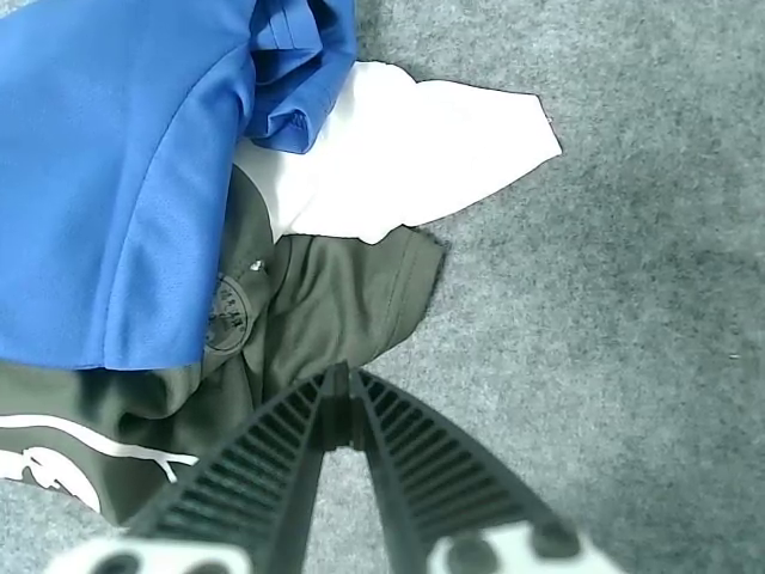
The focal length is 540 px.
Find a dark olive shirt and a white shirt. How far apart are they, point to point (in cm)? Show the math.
Dark olive shirt: pixel (322, 298), depth ≈ 25.9 cm
White shirt: pixel (407, 154), depth ≈ 25.3 cm
Gap across the image ≈ 7.9 cm
Depth gap = 25.9 - 25.3 = 0.6 cm
Total distance = sqrt(gap across the image^2 + depth gap^2) = sqrt(7.9^2 + 0.6^2) = 7.9 cm
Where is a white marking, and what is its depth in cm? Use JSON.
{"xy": [48, 459], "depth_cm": 21.2}
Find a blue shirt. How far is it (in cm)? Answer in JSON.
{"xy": [120, 181], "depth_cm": 19.8}
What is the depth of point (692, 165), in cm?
24.9
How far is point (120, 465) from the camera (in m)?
0.212
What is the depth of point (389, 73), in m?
0.252
